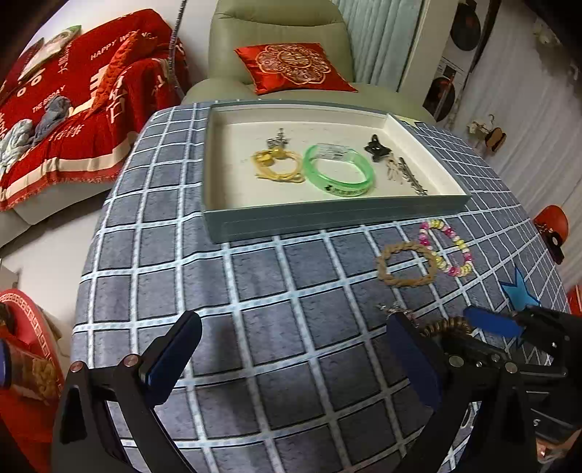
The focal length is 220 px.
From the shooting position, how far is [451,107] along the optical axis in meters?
1.478

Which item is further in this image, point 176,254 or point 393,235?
point 393,235

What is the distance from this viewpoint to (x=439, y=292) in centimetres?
16.0

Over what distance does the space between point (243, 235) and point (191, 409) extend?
4.98 inches

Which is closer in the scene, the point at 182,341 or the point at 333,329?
the point at 182,341

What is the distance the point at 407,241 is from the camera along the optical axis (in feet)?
0.624

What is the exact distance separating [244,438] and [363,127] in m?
0.414

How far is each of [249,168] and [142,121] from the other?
668 millimetres

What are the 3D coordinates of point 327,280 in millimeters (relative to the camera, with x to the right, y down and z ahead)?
(26, 32, 157)

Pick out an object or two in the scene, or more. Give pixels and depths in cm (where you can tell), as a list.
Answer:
- red-covered sofa (73,127)
- brown bracelet (451,324)
- red cushion (291,65): 69.7 cm

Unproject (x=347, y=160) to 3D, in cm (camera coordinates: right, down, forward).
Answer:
(6.5, -8.9, 24.6)

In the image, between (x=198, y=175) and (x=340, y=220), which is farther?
(x=198, y=175)

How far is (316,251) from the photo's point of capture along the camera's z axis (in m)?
0.171

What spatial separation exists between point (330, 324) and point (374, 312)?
0.035 meters

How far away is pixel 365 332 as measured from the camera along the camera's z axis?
0.136 metres

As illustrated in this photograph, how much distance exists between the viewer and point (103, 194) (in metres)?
0.819

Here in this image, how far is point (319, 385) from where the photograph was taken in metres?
0.112

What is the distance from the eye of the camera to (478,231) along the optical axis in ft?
0.727
